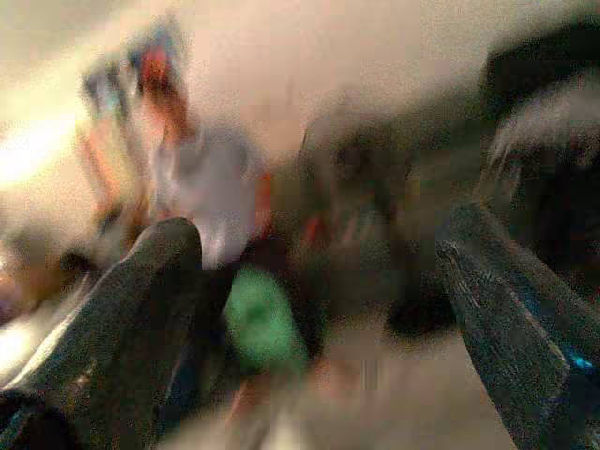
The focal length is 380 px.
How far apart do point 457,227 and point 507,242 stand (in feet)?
0.047

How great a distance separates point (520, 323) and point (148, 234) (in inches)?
3.06

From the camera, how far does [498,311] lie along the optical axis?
0.237 feet

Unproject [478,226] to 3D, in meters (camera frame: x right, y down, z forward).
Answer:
(0.041, 0.001, 0.087)

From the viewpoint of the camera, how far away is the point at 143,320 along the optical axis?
0.067m

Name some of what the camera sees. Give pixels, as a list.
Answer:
- green blob (263,319)

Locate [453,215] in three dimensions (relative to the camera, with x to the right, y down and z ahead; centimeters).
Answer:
(4.0, -0.2, 9.9)

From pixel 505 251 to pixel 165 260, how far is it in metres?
0.069

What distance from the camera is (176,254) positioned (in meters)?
0.081

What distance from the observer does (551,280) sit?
6.8 cm

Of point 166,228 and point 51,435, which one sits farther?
point 166,228

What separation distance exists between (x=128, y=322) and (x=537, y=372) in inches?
2.70

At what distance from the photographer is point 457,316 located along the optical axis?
8.9 centimetres

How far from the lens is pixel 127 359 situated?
0.062m

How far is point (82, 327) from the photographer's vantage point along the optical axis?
6.2 cm

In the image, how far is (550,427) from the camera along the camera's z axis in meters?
0.063

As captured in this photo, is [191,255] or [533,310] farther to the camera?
[191,255]

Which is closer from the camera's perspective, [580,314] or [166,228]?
[580,314]
